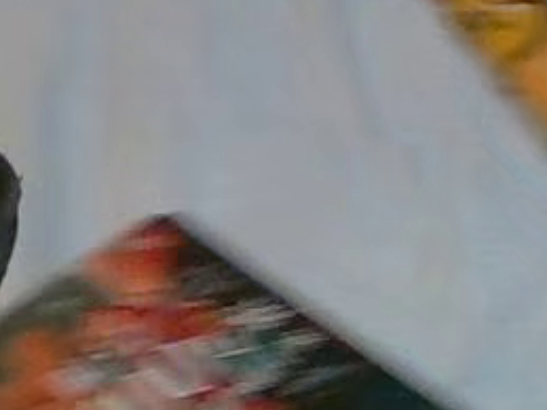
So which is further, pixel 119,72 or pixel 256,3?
Pixel 256,3.
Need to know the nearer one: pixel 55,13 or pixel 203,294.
Pixel 203,294.
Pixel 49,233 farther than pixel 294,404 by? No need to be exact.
About 8 cm.
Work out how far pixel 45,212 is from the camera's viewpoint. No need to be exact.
About 41 cm.
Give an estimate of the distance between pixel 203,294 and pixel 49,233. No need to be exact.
About 9 cm.
